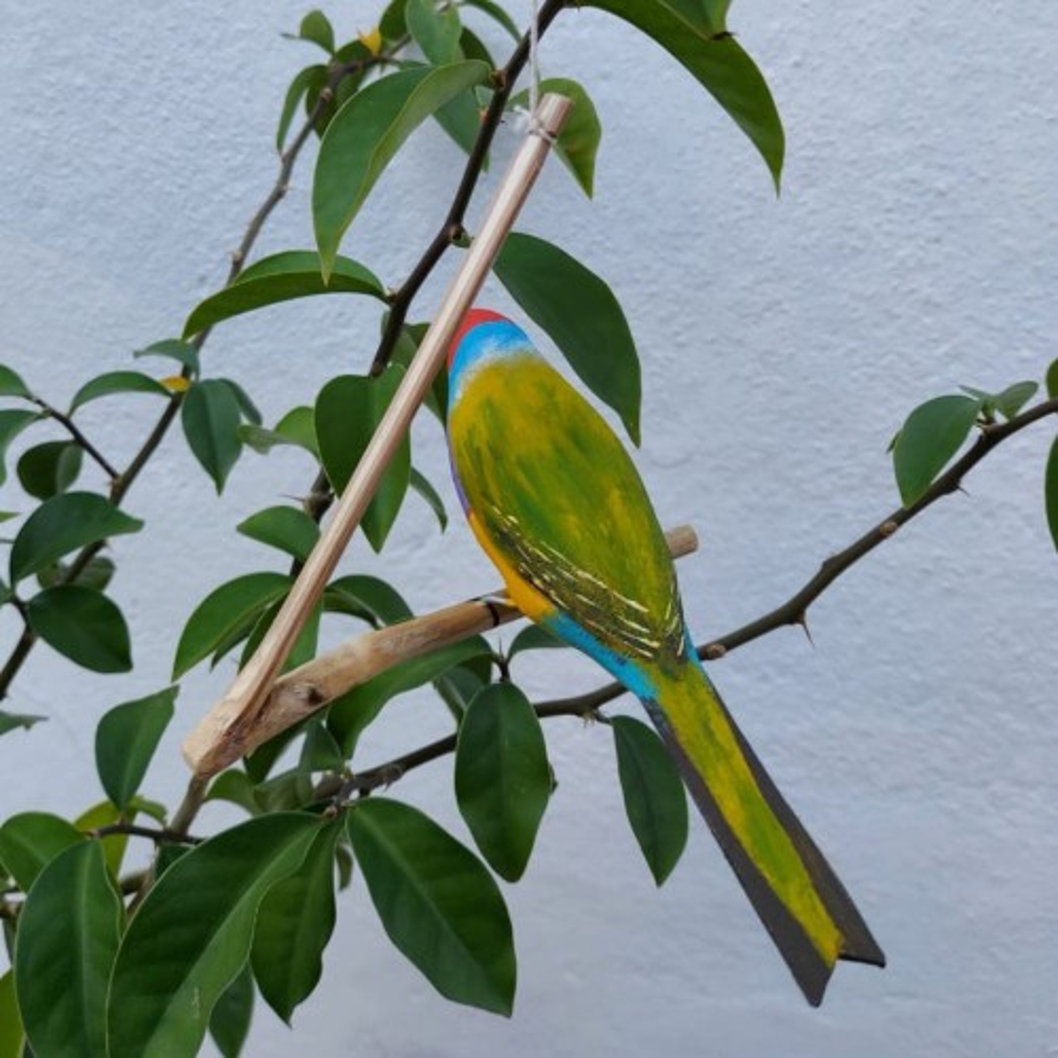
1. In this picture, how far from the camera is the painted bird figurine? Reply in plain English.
That's 41.4 cm.
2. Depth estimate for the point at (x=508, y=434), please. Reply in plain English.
Approximately 42.4 cm.
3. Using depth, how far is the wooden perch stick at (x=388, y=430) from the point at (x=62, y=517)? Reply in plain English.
Somewhere around 19.5 cm.
